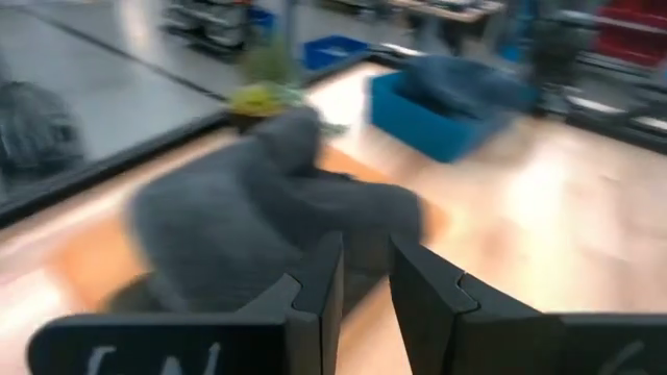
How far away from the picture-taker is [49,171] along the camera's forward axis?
45.48 inches

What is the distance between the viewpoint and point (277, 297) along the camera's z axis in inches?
2.56

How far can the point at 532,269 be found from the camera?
1.196 feet

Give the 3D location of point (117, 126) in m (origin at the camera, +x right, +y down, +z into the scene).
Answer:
(-1.340, -0.394, 2.045)

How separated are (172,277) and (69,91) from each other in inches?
111.55

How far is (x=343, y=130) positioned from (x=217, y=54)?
313.3cm

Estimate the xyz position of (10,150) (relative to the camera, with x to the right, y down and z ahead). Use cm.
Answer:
(-111.8, -13.9, 114.9)

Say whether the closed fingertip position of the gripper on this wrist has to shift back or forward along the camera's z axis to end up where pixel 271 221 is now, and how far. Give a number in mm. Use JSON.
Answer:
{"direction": "forward", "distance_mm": 117}

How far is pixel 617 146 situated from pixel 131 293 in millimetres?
814

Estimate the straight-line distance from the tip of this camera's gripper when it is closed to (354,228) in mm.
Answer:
127

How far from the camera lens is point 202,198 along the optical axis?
0.739ft

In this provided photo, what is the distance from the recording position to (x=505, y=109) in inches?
20.14

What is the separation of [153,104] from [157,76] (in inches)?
19.93

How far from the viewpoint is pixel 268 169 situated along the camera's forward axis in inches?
9.68

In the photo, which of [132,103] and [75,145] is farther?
[132,103]

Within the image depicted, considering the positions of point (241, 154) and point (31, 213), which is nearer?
point (241, 154)

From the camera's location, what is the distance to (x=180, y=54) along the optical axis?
3.08 meters

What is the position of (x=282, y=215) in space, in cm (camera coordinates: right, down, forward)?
(-3.6, 1.6, 22.9)

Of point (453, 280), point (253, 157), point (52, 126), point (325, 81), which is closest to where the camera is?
point (453, 280)

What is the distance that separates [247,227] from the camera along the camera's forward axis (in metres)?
0.22

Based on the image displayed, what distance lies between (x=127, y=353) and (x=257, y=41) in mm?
3637

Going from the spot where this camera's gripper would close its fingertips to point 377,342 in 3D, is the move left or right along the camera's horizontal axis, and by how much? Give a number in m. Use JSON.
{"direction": "right", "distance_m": 0.025}

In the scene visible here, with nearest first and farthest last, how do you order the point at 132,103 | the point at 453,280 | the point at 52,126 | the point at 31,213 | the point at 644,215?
the point at 453,280
the point at 31,213
the point at 644,215
the point at 52,126
the point at 132,103

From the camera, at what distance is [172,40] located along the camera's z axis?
3.34 meters

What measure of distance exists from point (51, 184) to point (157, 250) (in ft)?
0.80

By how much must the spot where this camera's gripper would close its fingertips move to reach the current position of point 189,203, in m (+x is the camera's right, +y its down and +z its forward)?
(-0.108, -0.011, 0.113)

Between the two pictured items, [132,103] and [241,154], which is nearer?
[241,154]
